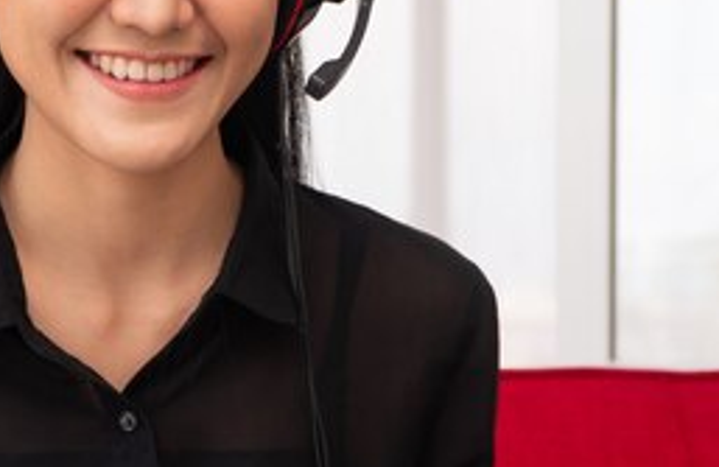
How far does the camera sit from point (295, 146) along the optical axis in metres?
1.34

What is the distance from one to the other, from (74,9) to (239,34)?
80 mm

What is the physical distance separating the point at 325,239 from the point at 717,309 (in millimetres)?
1058

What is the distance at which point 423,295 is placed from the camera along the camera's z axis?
4.35ft

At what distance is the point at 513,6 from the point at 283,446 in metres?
1.37

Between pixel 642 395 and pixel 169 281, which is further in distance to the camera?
pixel 642 395

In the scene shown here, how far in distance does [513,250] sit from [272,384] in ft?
4.28

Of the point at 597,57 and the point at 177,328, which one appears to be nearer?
the point at 177,328

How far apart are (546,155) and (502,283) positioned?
15 centimetres

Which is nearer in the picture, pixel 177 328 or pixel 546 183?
pixel 177 328

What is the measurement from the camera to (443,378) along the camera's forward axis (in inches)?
51.8

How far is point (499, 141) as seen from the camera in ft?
8.40

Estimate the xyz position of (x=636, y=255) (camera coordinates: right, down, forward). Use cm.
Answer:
(28, 2, 232)

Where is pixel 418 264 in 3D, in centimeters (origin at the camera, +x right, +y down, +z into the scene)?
(3, 2, 133)

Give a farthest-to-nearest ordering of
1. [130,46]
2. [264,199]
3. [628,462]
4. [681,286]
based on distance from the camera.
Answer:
[681,286] > [628,462] > [264,199] > [130,46]

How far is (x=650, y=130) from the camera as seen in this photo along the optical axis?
2.32 metres

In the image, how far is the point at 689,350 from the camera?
2308 millimetres

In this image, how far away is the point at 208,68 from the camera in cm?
110

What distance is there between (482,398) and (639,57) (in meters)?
1.06

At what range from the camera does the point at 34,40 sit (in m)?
1.09

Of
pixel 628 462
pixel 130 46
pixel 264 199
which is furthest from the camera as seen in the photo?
pixel 628 462

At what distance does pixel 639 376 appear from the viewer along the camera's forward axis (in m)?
1.55

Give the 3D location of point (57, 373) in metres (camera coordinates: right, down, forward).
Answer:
(-0.16, 0.08, 1.22)
